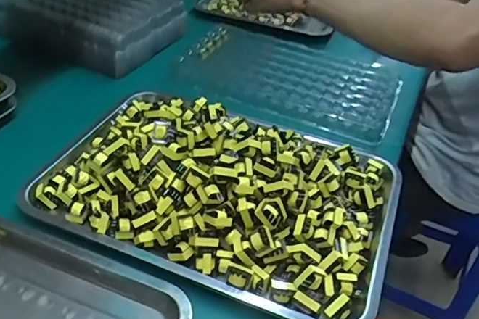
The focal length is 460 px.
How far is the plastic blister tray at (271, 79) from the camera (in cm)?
77.9
